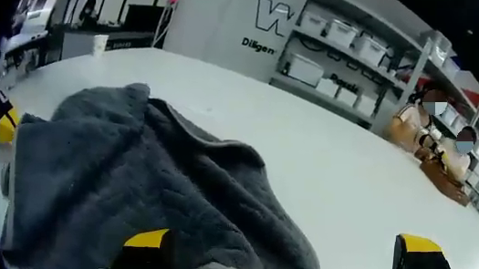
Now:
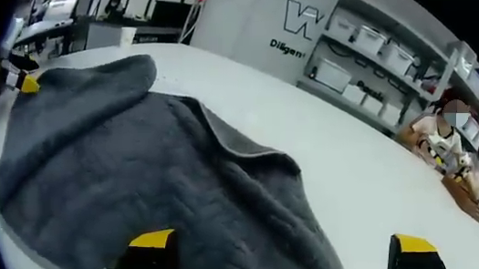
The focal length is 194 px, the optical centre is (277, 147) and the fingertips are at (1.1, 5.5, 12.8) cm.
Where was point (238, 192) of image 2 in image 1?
[211, 183]
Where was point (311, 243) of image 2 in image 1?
[280, 228]
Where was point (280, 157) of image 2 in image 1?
[245, 149]
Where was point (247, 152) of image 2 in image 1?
[214, 141]
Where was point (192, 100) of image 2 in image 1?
[160, 102]
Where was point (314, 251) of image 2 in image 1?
[283, 236]
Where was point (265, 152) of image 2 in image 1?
[231, 142]
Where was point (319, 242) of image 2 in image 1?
[288, 228]
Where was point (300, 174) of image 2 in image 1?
[264, 168]
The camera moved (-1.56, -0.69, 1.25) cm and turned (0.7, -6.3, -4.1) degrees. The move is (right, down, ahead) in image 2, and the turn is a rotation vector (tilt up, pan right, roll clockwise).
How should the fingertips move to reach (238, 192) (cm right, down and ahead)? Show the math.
Match in image 1: (211, 183)
Lens distortion: too large to triangulate
Estimated depth ≈ 19.5 cm
Right of the camera ≈ -4.1 cm
Down from the camera ≈ 4.7 cm
From the fingertips = (right, down, depth) - fingertips = (-4.1, 4.7, 19.5) - (1.1, 5.5, 12.8) = (-5.2, -0.8, 6.7) cm
If I closed now, would that point be between the fingertips? no
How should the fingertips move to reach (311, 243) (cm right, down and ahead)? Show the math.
Match in image 1: (280, 228)
Lens distortion: too large to triangulate
Estimated depth ≈ 16.5 cm
Right of the camera ≈ 3.2 cm
Down from the camera ≈ 9.0 cm
From the fingertips = (right, down, depth) - fingertips = (3.2, 9.0, 16.5) - (1.1, 5.5, 12.8) = (2.1, 3.5, 3.7) cm
If I closed now, would that point be between the fingertips? no
